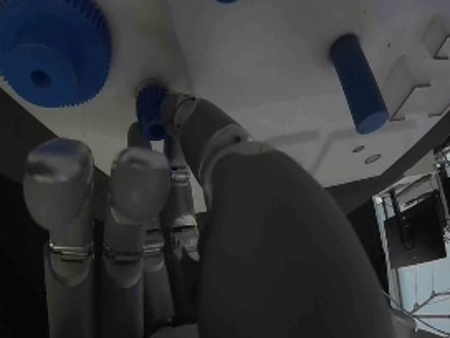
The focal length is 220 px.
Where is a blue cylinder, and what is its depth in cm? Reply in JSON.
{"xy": [368, 110], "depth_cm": 7.8}
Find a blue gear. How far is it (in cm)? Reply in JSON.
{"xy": [45, 35], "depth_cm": 6.4}
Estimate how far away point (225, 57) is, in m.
0.097
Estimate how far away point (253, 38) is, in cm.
8.9
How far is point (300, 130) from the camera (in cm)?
18.6
